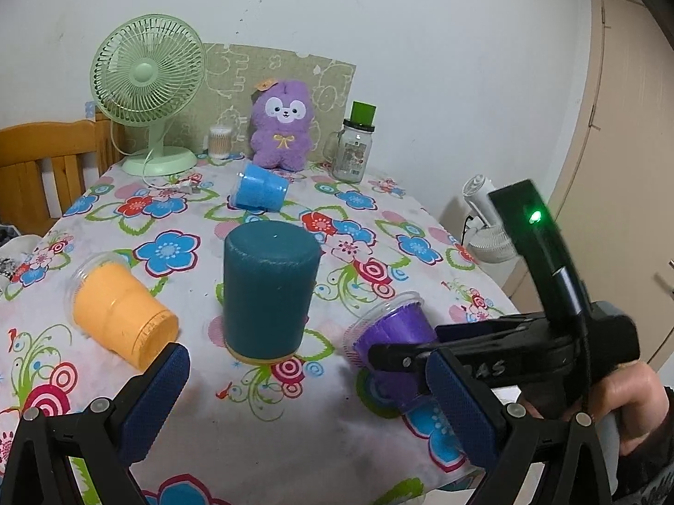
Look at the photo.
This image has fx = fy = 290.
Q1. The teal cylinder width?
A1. 5.9cm.

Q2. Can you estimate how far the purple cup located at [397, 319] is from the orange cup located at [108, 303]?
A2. 20.8cm.

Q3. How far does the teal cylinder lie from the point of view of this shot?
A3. 16.5cm.

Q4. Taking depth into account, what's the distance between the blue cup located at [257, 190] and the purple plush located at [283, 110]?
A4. 27.6cm.

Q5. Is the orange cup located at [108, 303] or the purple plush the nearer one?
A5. The orange cup.

